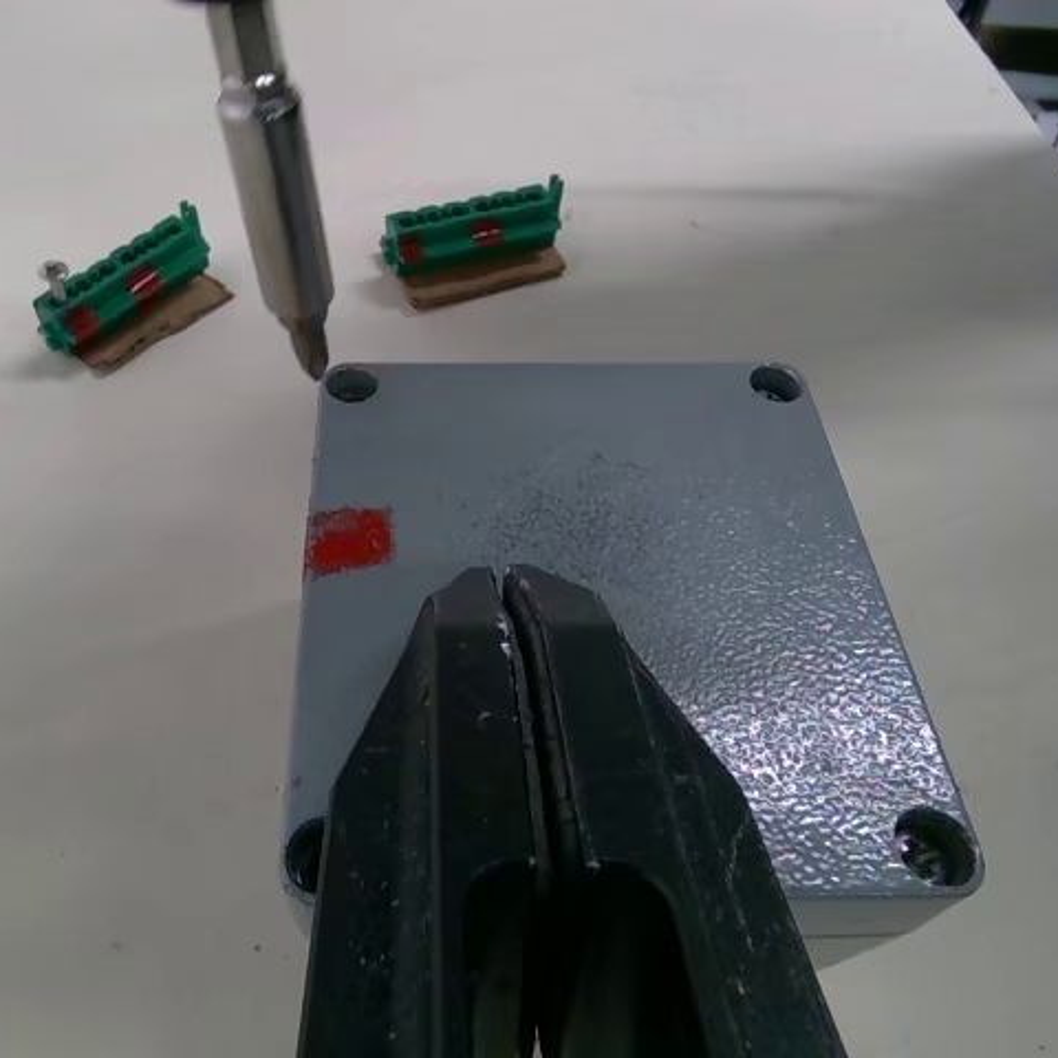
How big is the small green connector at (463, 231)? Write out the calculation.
Actual size ≈ 4.7 cm
Edge pixels: (382, 251), (558, 210)
Size in pixels = √((558 - 382)² + (251 - 210)²) = 181 px
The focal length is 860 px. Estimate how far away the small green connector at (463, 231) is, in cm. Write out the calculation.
Depth = focal length · actual size / size in pixels = 860 · 4.7 / 181 = 22.3 cm
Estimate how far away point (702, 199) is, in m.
0.247
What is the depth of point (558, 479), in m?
0.117
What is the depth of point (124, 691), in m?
0.149
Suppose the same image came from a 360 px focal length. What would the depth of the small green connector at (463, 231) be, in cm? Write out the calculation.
Depth = focal length · actual size / size in pixels = 360 · 4.7 / 181 = 9.3 cm
